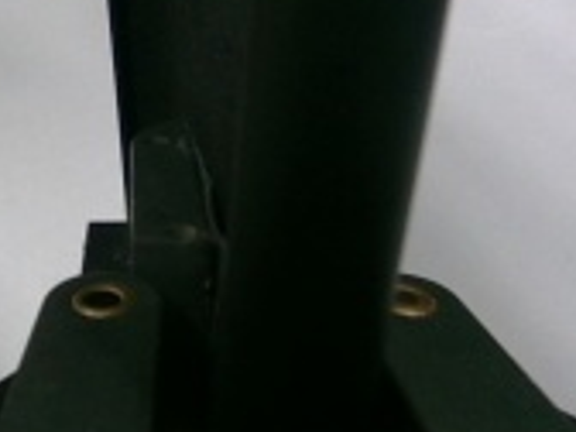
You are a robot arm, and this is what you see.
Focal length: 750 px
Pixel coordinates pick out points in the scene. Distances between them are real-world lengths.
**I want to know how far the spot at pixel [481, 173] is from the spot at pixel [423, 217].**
about 24 millimeters

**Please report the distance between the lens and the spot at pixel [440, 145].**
about 226 millimeters

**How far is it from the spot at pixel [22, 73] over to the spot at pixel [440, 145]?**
about 143 millimeters

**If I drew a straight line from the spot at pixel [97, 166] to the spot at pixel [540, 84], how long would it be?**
about 138 millimeters

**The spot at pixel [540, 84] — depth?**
about 243 millimeters

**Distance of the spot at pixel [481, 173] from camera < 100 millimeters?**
no

